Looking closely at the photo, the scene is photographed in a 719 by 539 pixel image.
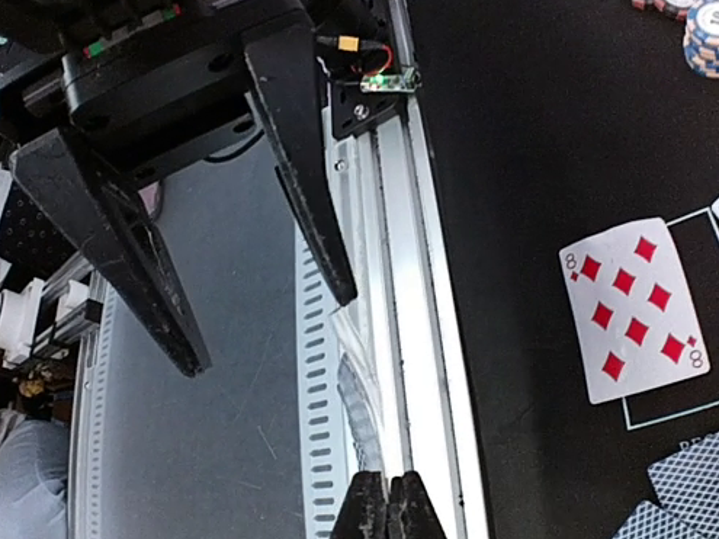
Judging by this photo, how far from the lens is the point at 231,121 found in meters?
0.16

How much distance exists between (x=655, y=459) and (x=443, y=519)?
116 millimetres

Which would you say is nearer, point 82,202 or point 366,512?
point 366,512

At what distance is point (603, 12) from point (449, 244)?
0.645 ft

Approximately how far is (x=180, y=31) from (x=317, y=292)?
0.838ft

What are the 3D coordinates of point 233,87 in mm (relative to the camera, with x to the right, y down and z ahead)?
(-42, -58, 150)

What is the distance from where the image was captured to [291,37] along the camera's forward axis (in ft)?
0.41

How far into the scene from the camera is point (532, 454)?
228mm

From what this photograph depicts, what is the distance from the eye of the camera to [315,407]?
12.81 inches

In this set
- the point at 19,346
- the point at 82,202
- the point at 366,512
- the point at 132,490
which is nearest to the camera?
the point at 366,512

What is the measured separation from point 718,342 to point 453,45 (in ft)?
0.92

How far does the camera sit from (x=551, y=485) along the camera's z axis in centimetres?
21.6

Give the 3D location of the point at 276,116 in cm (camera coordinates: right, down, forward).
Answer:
(-2.2, -4.0, 12.5)

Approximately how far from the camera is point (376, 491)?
86mm

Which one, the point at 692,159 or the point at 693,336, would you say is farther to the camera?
the point at 692,159

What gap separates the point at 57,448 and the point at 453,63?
78.1 centimetres

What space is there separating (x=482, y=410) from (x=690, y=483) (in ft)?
0.38

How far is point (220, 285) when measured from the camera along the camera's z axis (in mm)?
444

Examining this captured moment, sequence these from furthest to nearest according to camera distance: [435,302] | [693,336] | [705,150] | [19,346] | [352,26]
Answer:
[19,346], [352,26], [435,302], [705,150], [693,336]

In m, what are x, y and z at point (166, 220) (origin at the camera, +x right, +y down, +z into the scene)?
(-0.234, -0.057, 0.567)

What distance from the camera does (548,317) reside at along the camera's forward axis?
0.810 feet

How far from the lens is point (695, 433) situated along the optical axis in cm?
18.1

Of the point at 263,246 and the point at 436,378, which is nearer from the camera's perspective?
the point at 436,378
